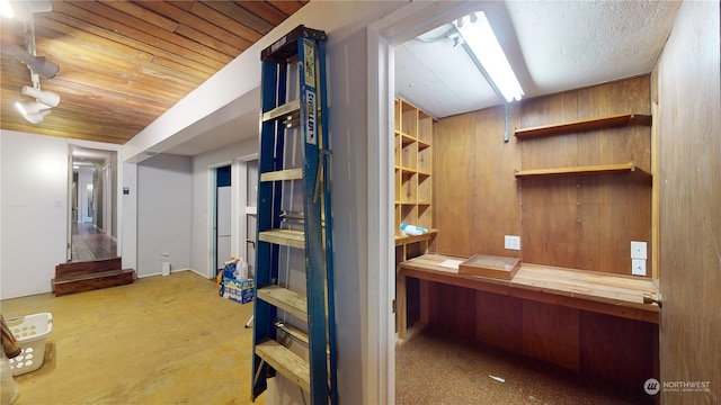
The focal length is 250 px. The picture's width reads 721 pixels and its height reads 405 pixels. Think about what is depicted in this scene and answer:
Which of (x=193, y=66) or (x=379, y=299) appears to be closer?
(x=379, y=299)

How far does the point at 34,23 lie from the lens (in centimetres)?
137

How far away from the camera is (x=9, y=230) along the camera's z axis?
3.61 metres

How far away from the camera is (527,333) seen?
222 centimetres

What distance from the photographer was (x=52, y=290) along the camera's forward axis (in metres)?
3.81

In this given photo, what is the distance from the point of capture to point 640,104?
1830 millimetres

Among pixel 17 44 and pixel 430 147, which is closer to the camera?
pixel 17 44

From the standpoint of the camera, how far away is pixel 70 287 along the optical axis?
3758 millimetres

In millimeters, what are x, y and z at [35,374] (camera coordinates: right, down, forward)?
(-2551, 1348, 1997)

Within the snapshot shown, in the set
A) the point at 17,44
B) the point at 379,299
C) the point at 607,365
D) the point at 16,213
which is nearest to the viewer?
the point at 379,299

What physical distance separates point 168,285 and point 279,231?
415 cm

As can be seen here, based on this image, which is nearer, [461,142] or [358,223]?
[358,223]

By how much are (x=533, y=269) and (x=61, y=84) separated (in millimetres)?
4250

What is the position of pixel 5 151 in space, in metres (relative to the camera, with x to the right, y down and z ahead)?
(-4.98, -0.72, 3.57)

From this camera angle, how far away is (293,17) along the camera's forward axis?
133cm

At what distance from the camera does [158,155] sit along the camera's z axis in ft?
15.4

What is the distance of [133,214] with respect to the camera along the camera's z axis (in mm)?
4461

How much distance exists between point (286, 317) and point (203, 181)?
4.41m

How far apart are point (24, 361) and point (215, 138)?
2.73m

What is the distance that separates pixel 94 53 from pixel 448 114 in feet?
9.37

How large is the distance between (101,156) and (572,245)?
8.68 metres

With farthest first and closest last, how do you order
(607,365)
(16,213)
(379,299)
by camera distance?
(16,213) > (607,365) > (379,299)

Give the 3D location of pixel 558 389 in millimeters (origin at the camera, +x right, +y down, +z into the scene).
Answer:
(1431, 1358, 1842)
